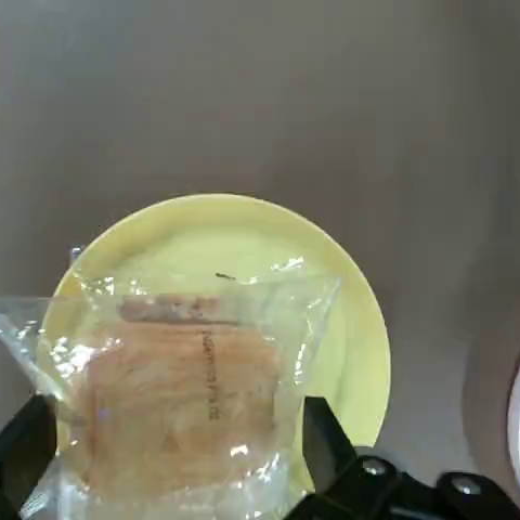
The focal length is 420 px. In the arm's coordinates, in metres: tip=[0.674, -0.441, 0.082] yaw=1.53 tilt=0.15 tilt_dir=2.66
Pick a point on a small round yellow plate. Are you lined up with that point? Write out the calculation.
Small round yellow plate: pixel (356, 352)
Spot straight below the gripper: (182, 402)
Error right in the image ≈ 0.095 m
Error up in the image ≈ 0.004 m
Image right, in the arm's axes = (cos(yaw), sin(yaw)) = (cos(1.53), sin(1.53)) = (0.041, 0.999)
Image up, in the arm's axes = (-sin(yaw), cos(yaw)) = (-0.999, 0.041)
Move = error right × image right + error up × image up = 0.095 × (0.041, 0.999) + 0.004 × (-0.999, 0.041) = (0.000, 0.095) m
New position = tip + move = (0.674, -0.441) + (0.000, 0.095) = (0.674, -0.346) m
Length of the move = √(0.000² + 0.095²) = 0.095 m
Lined up (within 0.02 m)? 0.095 ≥ 0.02, so no
